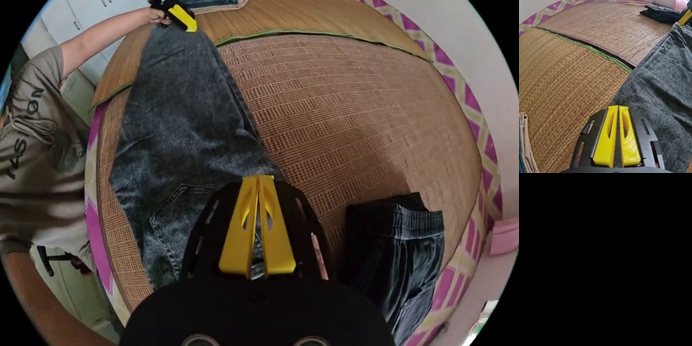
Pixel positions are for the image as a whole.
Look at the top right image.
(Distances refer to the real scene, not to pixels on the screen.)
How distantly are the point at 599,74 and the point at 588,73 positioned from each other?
0.04 m

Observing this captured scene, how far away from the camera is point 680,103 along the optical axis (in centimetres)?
22.3

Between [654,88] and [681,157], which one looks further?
[654,88]

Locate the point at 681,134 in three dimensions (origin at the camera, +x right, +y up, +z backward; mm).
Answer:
(209, -123, -177)

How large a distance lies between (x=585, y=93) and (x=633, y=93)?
0.14m

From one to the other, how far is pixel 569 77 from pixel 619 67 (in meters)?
0.18

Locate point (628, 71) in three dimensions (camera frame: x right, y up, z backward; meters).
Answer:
(0.077, 0.054, -0.313)

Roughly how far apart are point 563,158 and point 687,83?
0.47 metres

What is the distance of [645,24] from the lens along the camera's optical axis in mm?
572

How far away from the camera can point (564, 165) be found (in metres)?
0.17

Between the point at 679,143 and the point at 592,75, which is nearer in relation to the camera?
the point at 679,143

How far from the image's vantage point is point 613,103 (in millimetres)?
246

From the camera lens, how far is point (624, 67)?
0.33m

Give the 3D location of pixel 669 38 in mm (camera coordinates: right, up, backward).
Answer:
(327, 281, -401)

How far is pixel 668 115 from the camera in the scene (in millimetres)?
214

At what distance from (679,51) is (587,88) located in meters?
0.44

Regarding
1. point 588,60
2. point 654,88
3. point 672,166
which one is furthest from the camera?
point 588,60

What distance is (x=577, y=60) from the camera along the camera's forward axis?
14.80 inches

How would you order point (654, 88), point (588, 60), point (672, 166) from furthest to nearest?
point (588, 60) → point (654, 88) → point (672, 166)

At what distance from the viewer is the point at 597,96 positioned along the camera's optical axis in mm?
271

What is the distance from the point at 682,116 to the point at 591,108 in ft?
0.89

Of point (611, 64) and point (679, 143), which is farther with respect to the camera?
point (611, 64)

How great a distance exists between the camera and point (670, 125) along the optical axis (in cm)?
19.5
